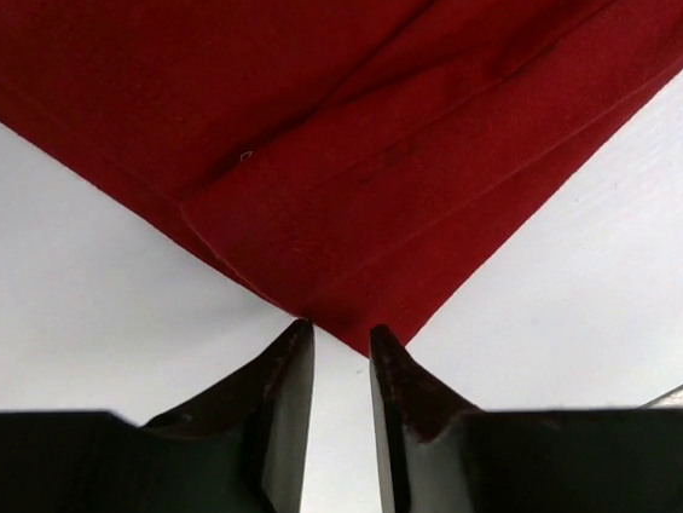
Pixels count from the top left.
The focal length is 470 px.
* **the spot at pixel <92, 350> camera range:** 163 mm
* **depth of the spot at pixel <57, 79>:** 113 mm
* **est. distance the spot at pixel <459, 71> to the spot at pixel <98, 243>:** 112 mm
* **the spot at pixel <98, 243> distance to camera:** 141 mm
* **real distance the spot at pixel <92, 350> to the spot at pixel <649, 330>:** 257 mm
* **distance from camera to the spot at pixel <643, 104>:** 149 mm
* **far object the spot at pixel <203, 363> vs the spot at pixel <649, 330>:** the spot at pixel <649, 330>
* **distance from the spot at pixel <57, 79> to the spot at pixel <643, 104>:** 167 mm
